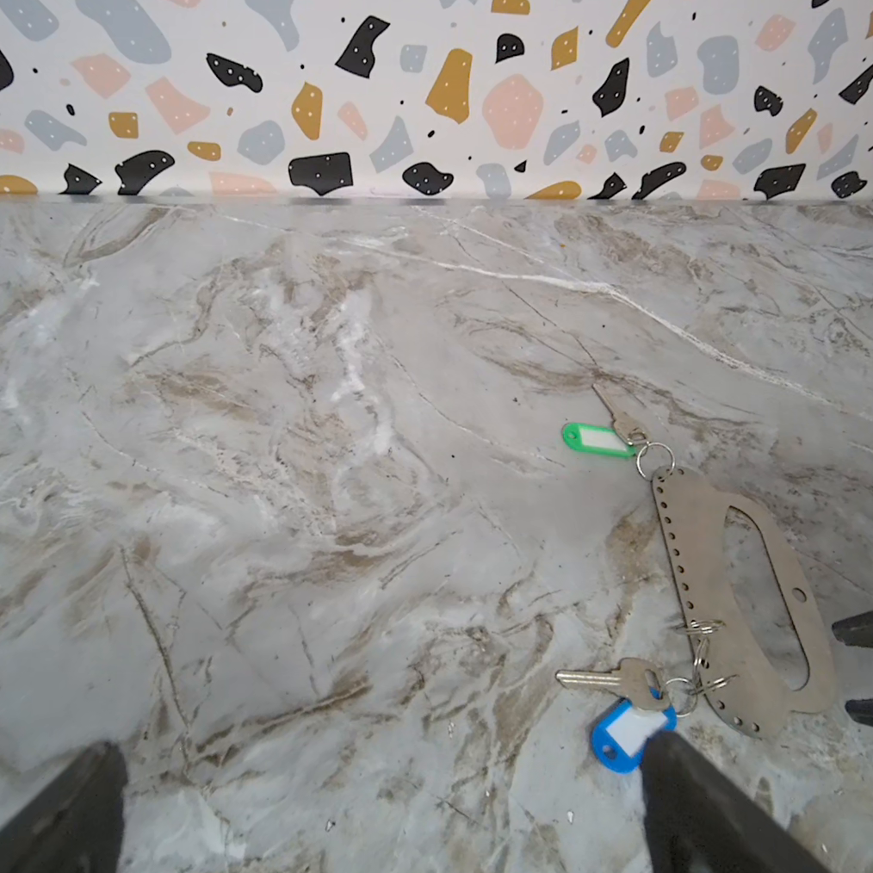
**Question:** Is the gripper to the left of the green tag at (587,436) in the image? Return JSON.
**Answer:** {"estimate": true}

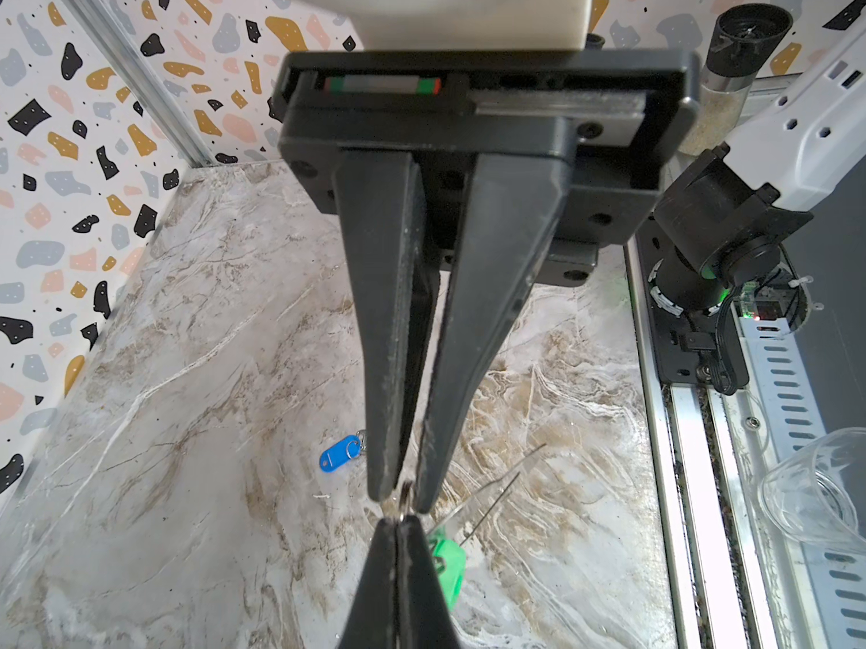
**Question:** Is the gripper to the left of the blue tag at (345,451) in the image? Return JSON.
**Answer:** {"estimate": false}

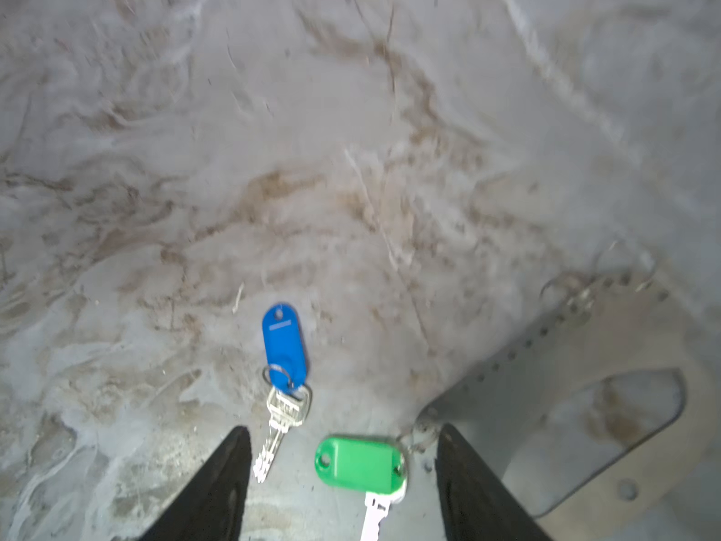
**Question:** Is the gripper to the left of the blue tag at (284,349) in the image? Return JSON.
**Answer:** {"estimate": false}

